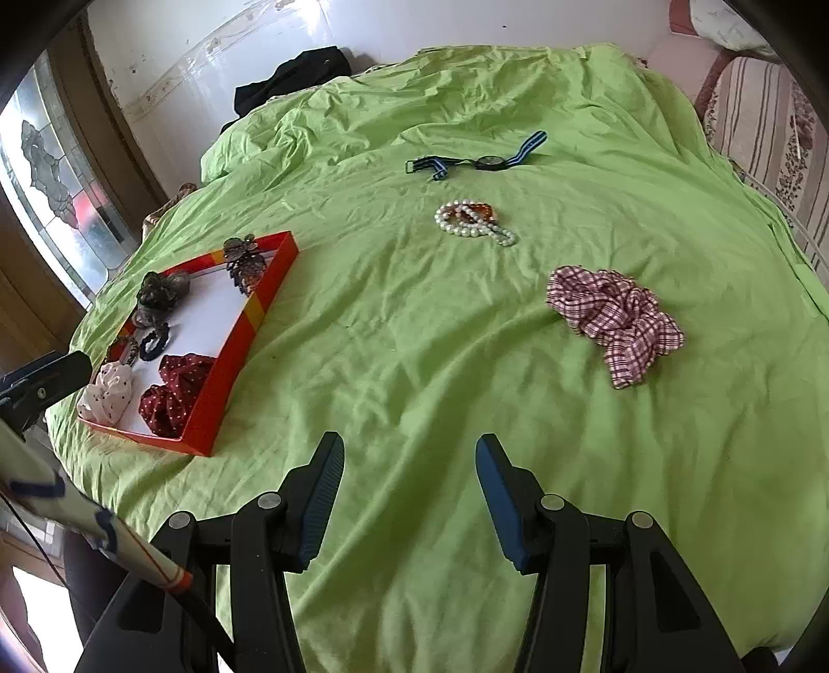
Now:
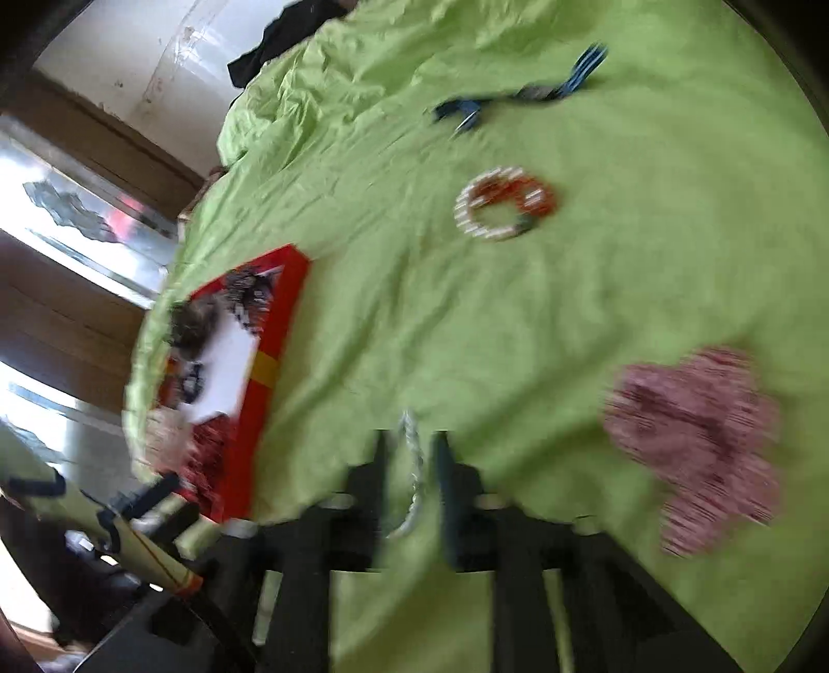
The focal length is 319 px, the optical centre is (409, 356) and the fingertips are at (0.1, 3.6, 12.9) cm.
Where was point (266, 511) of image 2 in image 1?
[240, 430]
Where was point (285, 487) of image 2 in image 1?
[267, 403]
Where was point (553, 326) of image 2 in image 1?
[500, 279]
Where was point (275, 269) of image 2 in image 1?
[268, 252]
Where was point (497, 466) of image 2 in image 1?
[472, 351]
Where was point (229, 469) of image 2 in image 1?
[205, 393]
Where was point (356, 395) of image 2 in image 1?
[347, 327]
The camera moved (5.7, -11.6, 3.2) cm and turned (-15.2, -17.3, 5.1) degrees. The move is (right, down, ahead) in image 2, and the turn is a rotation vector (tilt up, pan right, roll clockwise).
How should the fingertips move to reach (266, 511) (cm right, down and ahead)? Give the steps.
Match in image 1: (240, 430)
Lens distortion: too large to triangulate
Estimated depth ≈ 21.1 cm
Right of the camera ≈ -11.2 cm
Down from the camera ≈ 12.2 cm
Offset = (right, down, depth) − fingertips = (-11.2, 12.2, 21.1) − (0.1, 3.6, 12.9) = (-11.3, 8.6, 8.2) cm
If I closed now, would that point be between the fingertips? no
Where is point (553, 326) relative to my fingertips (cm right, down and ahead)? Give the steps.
Match in image 1: (500, 279)
Lens distortion: small
Without the rotation = (500, 279) rotated by (15.2, 17.3, -5.1) degrees = (624, 143)
Shift in y = 143 − 326 = -183 px
Pixels from centre = 143 − 356 = -213 px
Depth = (focal length × move down − pixels from centre × move ahead) ÷ shift = (319 × (-11.6) − (-213) × 3.2) ÷ (-183) = (-3700.4 − (-681.6)) ÷ (-183) = -3018.8 ÷ (-183) = 16.5 cm
Right of the camera ≈ 8.1 cm
Down from the camera ≈ -1.7 cm
Offset = (right, down, depth) − fingertips = (8.1, -1.7, 16.5) − (0.1, 3.6, 12.9) = (8.0, -5.3, 3.6) cm
If I closed now, would that point be between the fingertips? no
